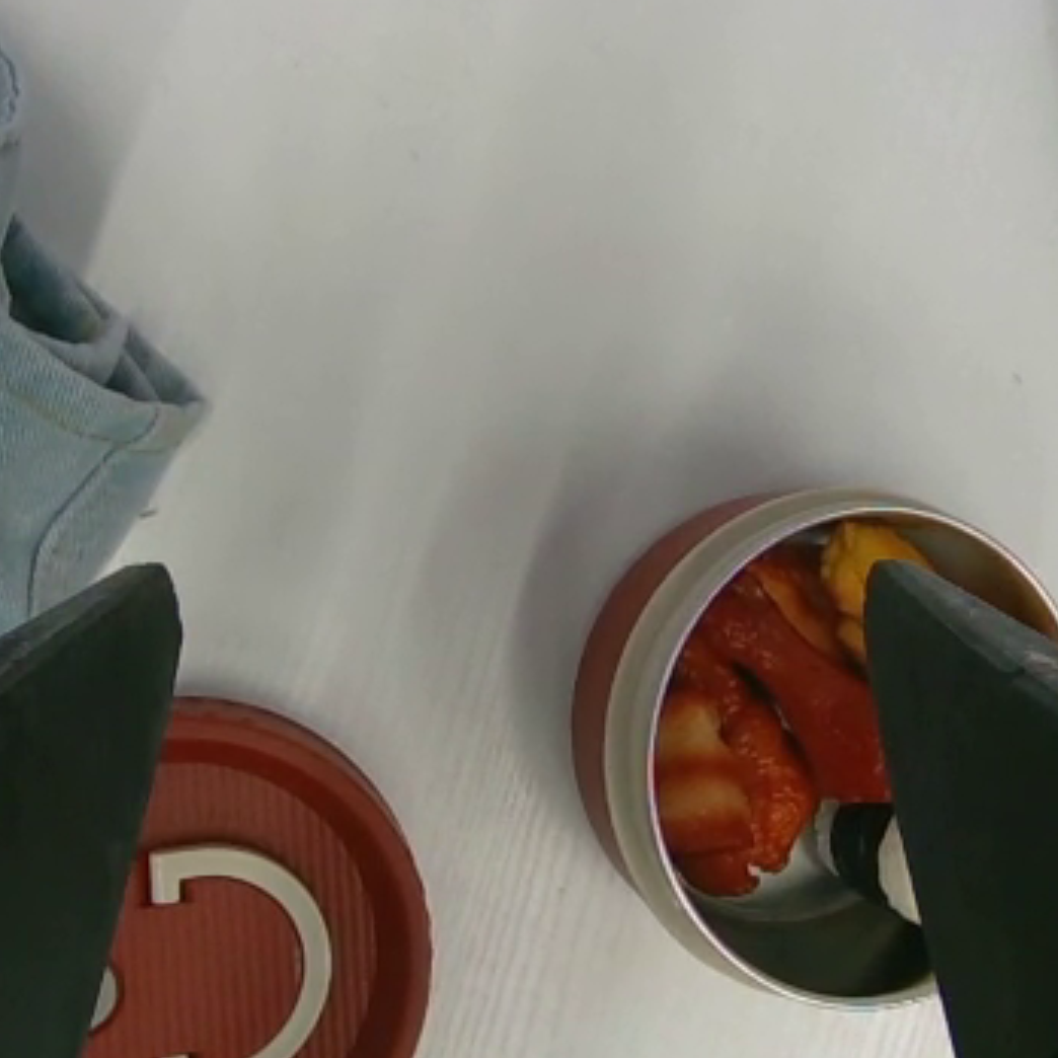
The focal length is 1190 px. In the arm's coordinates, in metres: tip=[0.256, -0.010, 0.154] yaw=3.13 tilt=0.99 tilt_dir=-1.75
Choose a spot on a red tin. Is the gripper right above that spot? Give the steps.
Red tin: pixel (609, 715)
Where the gripper would land: (376, 567)
Offset right in the image ≈ 0.047 m
Offset up in the image ≈ -0.032 m
Image right, in the arm's axes = (cos(yaw), sin(yaw)) = (cos(3.13), sin(3.13)) = (-1.000, 0.012)
Image up, in the arm's axes = (-sin(yaw), cos(yaw)) = (-0.012, -1.000)
Move = offset right × image right + offset up × image up = 0.047 × (-1.000, 0.012) + (-0.032) × (-0.012, -1.000) = (-0.047, 0.033) m
New position = tip + move = (0.256, -0.010) + (-0.047, 0.033) = (0.209, 0.023) m
Length of the move = √((-0.047)² + 0.033²) = 0.057 m
Lined up (within 0.02 m)? 0.057 ≥ 0.02, so no
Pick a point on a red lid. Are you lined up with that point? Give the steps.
Red lid: pixel (241, 928)
Where the gripper would land: (376, 567)
Offset right in the image ≈ -0.031 m
Offset up in the image ≈ -0.078 m
Image right, in the arm's axes = (cos(yaw), sin(yaw)) = (cos(3.13), sin(3.13)) = (-1.000, 0.012)
Image up, in the arm's axes = (-sin(yaw), cos(yaw)) = (-0.012, -1.000)
Move = offset right × image right + offset up × image up = -0.031 × (-1.000, 0.012) + (-0.078) × (-0.012, -1.000) = (0.032, 0.078) m
New position = tip + move = (0.256, -0.010) + (0.032, 0.078) = (0.288, 0.068) m
Length of the move = √(0.032² + 0.078²) = 0.084 m
Lined up (within 0.02 m)? 0.084 ≥ 0.02, so no
